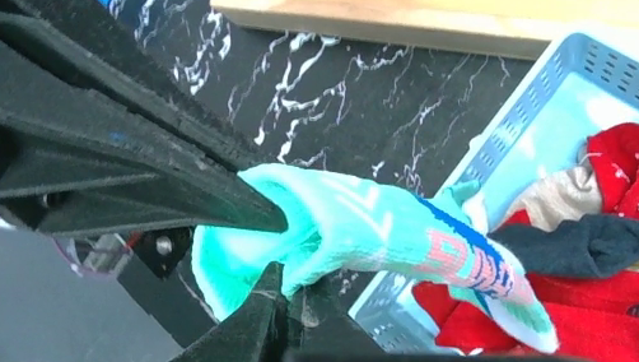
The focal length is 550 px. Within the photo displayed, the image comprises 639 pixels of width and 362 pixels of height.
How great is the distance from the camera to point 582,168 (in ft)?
1.410

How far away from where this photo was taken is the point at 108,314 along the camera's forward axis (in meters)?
0.642

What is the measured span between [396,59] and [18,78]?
44.4 centimetres

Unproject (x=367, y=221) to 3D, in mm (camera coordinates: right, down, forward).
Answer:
(13, 11, 146)

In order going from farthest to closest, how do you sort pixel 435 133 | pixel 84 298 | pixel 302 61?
pixel 84 298 → pixel 302 61 → pixel 435 133

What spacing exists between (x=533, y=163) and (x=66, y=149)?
1.334 feet

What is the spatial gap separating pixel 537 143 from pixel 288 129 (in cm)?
24.2

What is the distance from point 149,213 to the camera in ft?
0.535

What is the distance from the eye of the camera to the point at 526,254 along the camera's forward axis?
38.2 cm

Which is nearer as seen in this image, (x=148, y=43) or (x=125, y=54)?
(x=125, y=54)

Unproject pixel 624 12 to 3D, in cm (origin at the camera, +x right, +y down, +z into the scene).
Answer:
(24.9, -13.7, 45.2)

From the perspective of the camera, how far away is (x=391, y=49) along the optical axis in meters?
0.535

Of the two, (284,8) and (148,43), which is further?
(148,43)

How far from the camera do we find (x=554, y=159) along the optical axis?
462mm

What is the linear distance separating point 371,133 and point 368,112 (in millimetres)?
20

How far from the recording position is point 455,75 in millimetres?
508

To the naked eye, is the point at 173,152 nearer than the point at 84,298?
Yes

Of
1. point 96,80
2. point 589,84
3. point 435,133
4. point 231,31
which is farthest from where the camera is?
point 231,31

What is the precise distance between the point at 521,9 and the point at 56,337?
63.3 centimetres

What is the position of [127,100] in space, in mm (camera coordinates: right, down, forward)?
(-47, -20, 136)

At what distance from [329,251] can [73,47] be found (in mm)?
77

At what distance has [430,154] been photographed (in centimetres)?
50.9

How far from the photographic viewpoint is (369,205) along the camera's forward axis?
0.499ft
